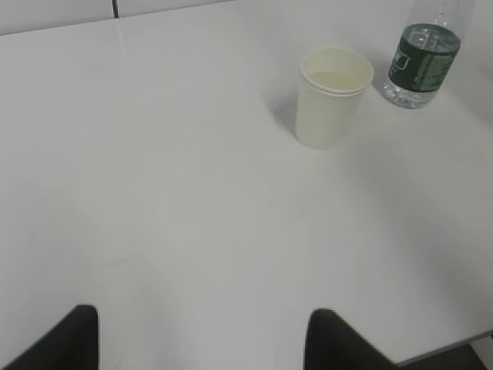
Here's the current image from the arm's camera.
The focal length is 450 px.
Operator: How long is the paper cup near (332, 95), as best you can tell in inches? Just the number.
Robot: 4.0
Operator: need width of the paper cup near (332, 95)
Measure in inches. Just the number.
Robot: 2.3
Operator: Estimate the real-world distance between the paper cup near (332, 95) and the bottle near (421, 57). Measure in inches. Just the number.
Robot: 5.2
